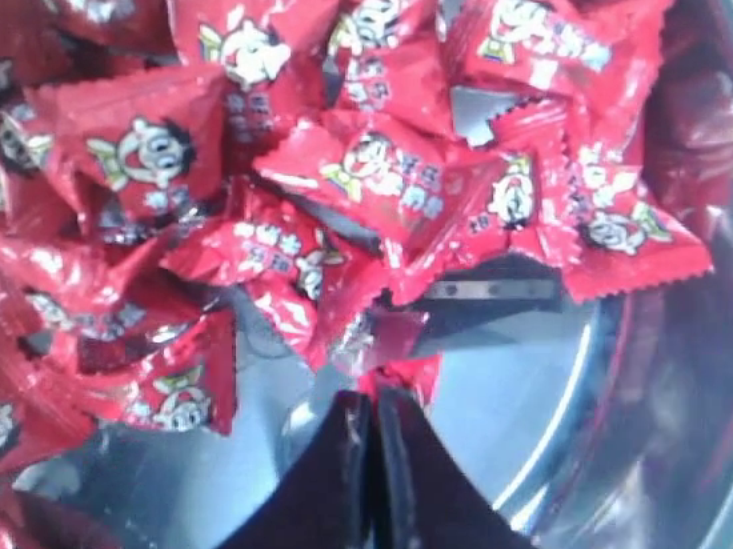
### I want to know how far the spot at <640, 355> is from the camera. No need to be exact.
About 14 cm from the camera.

### I want to know how far the spot at <59, 169> is from the camera. No need to be exact.
About 12 cm from the camera.

### I want to know how far the spot at <729, 287> is from the camera. No need to be exact.
About 12 cm from the camera.

